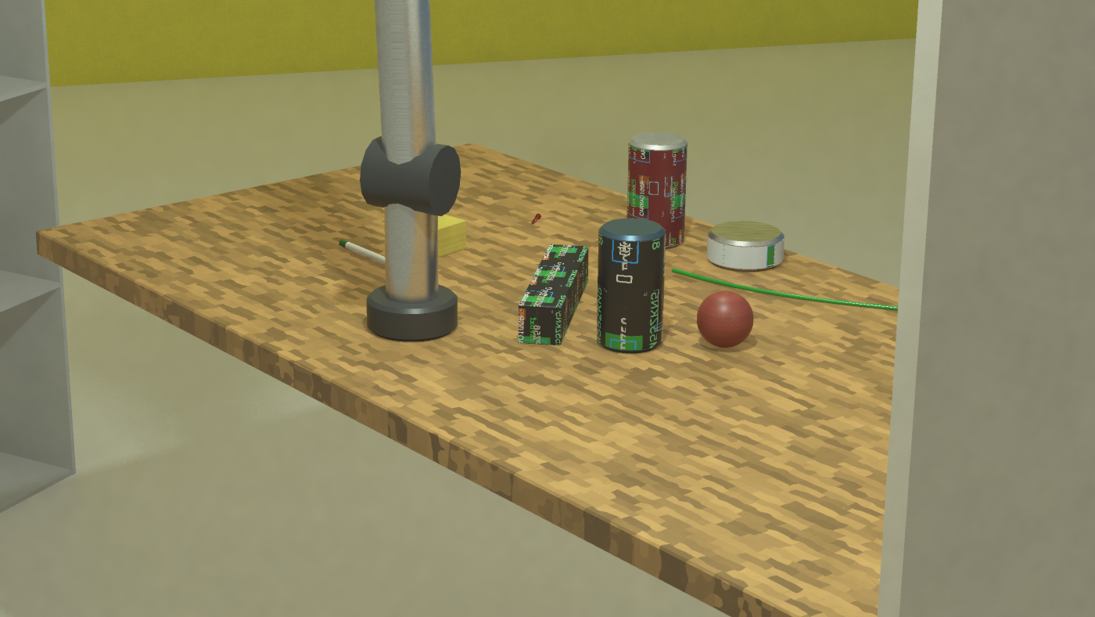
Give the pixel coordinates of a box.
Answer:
(553,295)

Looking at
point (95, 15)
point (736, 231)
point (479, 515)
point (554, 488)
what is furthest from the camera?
point (95, 15)

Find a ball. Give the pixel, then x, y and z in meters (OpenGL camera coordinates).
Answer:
(725,319), at (0.175, -0.010, -2.163)

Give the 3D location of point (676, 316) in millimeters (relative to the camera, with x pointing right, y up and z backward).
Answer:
(134, -9, -2281)

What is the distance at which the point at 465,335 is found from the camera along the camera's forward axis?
2.221 meters

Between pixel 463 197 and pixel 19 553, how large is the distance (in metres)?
0.932

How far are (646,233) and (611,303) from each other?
7.8cm

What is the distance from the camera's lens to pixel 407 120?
213.8 centimetres

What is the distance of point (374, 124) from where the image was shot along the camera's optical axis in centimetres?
542.1

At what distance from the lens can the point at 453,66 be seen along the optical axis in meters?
6.006

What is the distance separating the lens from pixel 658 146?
2452 mm

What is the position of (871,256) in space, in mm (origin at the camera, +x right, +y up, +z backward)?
(658, 106, -4469)

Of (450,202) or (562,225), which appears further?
(562,225)

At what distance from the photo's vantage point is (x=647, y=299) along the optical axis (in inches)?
84.97

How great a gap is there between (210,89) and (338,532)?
2734 mm

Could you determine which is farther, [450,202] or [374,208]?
[374,208]

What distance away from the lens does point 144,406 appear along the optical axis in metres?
3.667

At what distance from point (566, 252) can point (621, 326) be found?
205mm

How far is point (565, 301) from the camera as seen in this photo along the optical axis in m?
2.215
